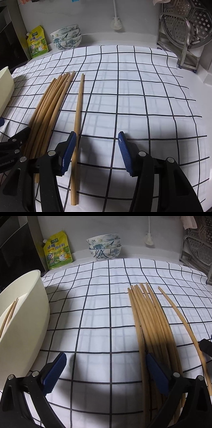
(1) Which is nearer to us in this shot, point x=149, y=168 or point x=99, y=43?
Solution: Point x=149, y=168 is closer to the camera.
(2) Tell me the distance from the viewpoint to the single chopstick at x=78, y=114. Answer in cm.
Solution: 15.0cm.
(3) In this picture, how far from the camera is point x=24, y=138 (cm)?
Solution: Approximately 11.0cm.
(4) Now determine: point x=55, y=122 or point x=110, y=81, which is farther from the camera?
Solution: Point x=110, y=81 is farther.
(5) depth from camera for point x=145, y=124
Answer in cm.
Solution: Looks like 13.3cm.
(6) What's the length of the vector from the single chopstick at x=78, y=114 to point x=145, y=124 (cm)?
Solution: Around 10.2cm, point to point.
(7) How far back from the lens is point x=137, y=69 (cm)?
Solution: 21.8cm.
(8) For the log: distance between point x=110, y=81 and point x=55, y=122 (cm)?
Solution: roughly 12.8cm
